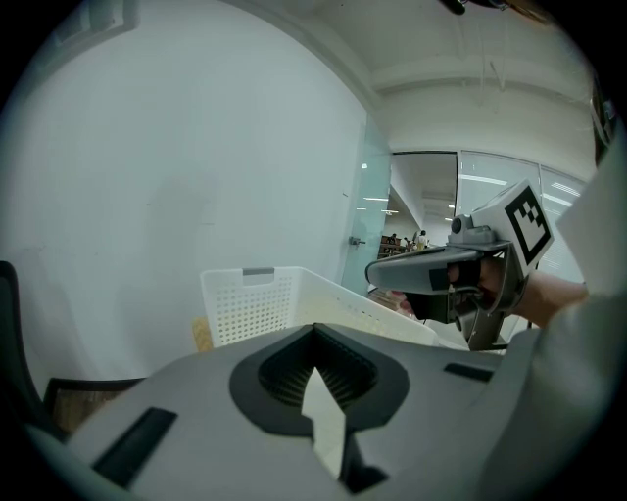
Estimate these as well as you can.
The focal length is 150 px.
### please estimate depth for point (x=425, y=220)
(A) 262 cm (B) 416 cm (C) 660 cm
B

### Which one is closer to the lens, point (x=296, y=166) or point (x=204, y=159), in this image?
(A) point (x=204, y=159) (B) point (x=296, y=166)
A

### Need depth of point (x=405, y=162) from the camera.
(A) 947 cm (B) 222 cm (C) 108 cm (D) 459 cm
B

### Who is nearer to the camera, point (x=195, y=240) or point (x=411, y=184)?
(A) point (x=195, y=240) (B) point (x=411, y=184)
A

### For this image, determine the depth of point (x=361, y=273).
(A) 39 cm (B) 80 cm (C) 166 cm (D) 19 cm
C

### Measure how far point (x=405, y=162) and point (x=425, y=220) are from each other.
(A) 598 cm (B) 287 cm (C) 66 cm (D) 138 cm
B

